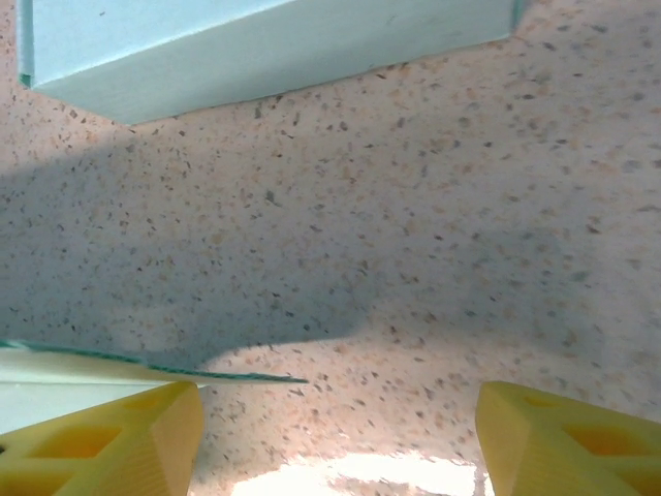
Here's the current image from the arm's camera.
Q1. What's the distance from my viewpoint to the spot at pixel (403, 76)?
A1. ~12.7 cm.

Q2. how far away is the spot at pixel (0, 233) from the camera in this shot
A2. ~20.0 cm.

Q3. Which is further off, the spot at pixel (201, 386) or the spot at pixel (469, 51)?
A3. The spot at pixel (201, 386).

